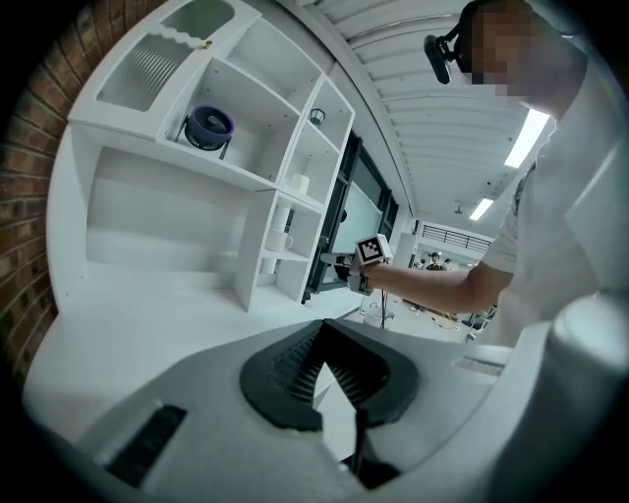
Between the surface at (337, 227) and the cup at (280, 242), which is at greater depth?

The surface at (337, 227)

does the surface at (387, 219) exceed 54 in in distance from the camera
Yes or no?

Yes

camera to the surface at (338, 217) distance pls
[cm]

178.3 cm

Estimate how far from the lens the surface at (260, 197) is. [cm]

58.2 cm

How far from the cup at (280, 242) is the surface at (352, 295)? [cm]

199.5 cm

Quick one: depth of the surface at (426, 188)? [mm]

2774 mm

